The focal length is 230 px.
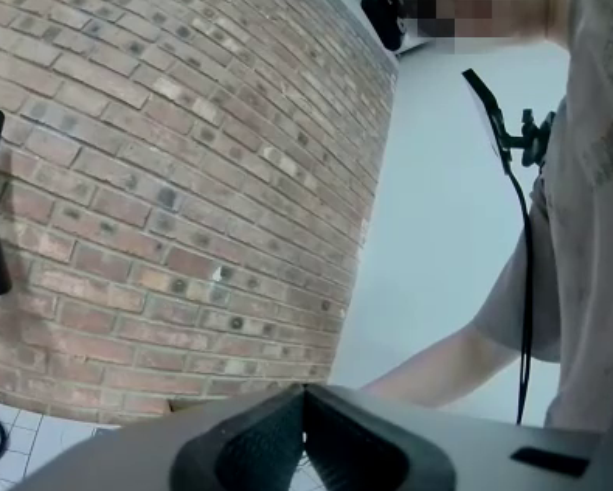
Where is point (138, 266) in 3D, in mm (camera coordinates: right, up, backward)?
(-350, -38, -427)

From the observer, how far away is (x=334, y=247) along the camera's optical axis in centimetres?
82.0

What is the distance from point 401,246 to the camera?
82.8 cm

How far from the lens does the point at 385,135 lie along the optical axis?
1.06 m

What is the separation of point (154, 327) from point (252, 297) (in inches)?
10.03

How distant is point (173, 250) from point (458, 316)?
0.78 metres

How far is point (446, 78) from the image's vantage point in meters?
0.96

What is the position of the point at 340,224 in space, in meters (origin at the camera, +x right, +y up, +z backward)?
(0.123, 0.076, -0.843)

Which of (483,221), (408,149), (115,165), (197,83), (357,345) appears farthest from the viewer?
(408,149)

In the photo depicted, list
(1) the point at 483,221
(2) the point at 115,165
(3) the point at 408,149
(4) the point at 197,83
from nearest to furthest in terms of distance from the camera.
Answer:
(2) the point at 115,165 < (4) the point at 197,83 < (1) the point at 483,221 < (3) the point at 408,149

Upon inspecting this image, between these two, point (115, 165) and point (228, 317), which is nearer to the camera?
point (115, 165)

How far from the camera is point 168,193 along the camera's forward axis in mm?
468

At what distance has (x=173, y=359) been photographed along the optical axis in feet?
1.52

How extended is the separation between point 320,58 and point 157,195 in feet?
2.57

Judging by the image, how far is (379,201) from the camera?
3.194 feet

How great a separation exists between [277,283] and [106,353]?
458 mm

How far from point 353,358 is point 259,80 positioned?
0.96 meters

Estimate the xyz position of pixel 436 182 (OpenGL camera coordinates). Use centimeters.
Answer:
(48.8, 24.3, -81.8)

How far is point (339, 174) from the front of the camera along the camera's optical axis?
0.84 m

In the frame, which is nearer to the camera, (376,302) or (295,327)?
(295,327)

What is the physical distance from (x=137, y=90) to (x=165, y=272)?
415 millimetres

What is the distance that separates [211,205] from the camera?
0.54m
